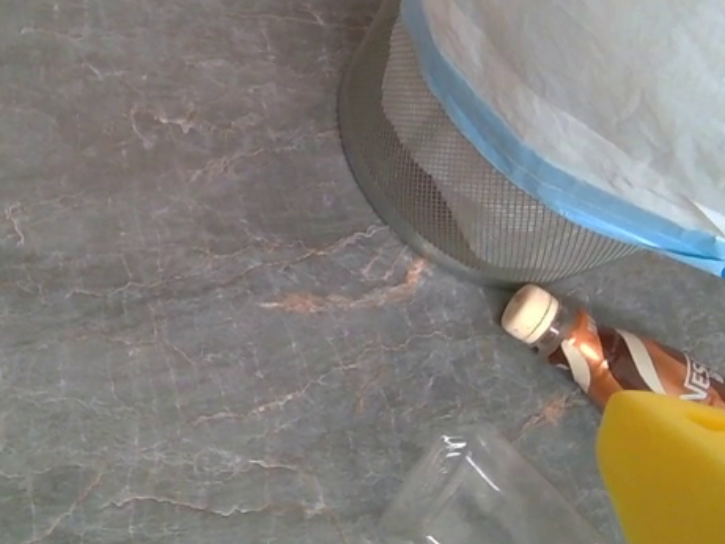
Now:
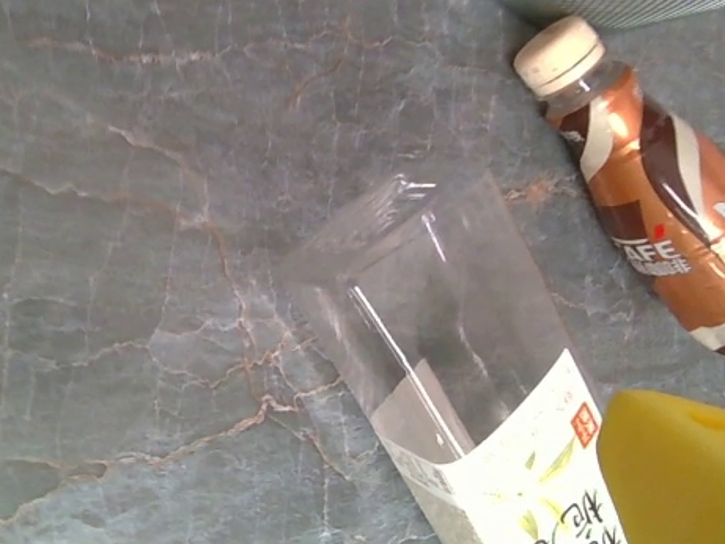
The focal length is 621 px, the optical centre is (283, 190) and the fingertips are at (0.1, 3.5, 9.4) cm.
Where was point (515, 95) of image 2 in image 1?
[511, 344]
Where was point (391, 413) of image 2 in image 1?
out of view
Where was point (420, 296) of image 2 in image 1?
[487, 519]
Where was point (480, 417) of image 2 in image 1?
out of view
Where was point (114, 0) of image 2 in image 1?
[235, 378]
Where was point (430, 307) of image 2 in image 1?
[495, 528]
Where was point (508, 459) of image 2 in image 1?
out of view
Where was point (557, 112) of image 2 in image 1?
[544, 352]
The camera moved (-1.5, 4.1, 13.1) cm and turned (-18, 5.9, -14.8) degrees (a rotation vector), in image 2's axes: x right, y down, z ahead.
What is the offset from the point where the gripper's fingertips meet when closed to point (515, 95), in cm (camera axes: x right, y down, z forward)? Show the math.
Same point in image 1: (511, 344)
Lens distortion: small
With the camera's turn undone = (511, 344) rotated by (18, -5.9, 14.8) degrees = (415, 188)
Parallax in x = 415 - 515 = -100 px
Pixels from centre = 415 - 283 = 132 px
Depth = (focal length · move right - pixels from centre · move ahead) / parallax = (621 · (-1.5) - 132 · 13.1) / (-100) = (-931.5 - 1729.2) / (-100) = -2660.7 / (-100) = 26.6 cm
Right of the camera = (x - centre x) · depth / focal length = (515 - 283) · 26.6 / 621 = 9.9 cm
Down from the camera = (y - centre y) · depth / focal length = (95 - 190) · 26.6 / 621 = -4.1 cm
From the fingertips = (right, down, depth) - fingertips = (9.9, -4.1, 26.6) - (0.1, 3.5, 9.4) = (9.8, -7.6, 17.2) cm
Between the fingers? no
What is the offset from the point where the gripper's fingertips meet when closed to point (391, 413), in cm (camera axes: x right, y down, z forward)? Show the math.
Same point in image 1: out of view, so can't triangulate
Depth by eye ≈ 21.0 cm
Right of the camera = (x - centre x) · depth / focal length = (391 - 283) · 21.0 / 621 = 3.7 cm
Down from the camera = (y - centre y) · depth / focal length = (413 - 190) · 21.0 / 621 = 7.5 cm
From the fingertips = (right, down, depth) - fingertips = (3.7, 7.5, 21.0) - (0.1, 3.5, 9.4) = (3.6, 4.0, 11.6) cm
Between the fingers? no
